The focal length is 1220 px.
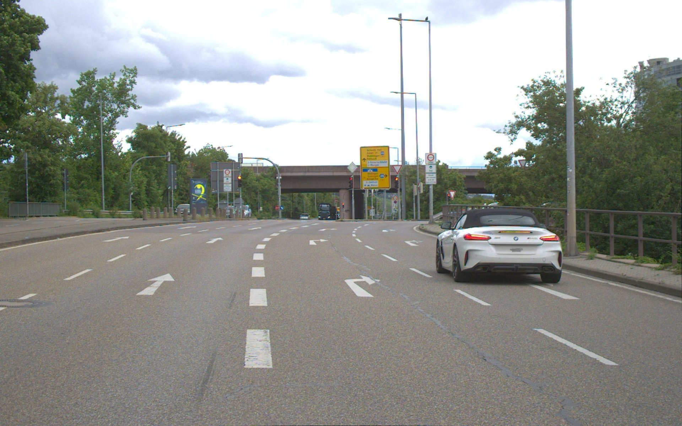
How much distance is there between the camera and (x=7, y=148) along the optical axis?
71083 millimetres

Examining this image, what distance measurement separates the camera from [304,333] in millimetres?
13337

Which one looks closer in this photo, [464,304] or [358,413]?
[358,413]

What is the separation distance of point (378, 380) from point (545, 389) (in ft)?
4.55

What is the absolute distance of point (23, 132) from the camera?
74.6 metres

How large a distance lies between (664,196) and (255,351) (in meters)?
20.6

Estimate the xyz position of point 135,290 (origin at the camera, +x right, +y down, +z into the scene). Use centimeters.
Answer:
(-314, 127, 1884)

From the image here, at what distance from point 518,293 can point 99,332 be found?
27.4 feet

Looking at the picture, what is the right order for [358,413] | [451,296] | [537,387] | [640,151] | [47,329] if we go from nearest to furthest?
[358,413] → [537,387] → [47,329] → [451,296] → [640,151]

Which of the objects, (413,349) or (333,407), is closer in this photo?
(333,407)

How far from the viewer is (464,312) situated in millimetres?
16081

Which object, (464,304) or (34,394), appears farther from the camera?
(464,304)

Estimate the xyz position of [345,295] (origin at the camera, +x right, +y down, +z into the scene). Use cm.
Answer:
(10, 132, 1869)

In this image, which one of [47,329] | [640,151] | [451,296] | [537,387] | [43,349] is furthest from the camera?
[640,151]

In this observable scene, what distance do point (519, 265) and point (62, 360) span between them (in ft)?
35.3

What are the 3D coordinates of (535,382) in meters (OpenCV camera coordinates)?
(1.64, 1.44, 10.16)

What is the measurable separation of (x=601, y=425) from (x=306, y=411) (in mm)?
2047

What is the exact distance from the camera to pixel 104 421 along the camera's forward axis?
8.10 metres

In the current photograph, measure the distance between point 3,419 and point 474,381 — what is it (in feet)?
12.8

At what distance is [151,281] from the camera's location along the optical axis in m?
20.7

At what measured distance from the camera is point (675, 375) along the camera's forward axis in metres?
10.6

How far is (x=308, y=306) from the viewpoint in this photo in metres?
16.7

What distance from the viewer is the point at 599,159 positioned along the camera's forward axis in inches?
1201
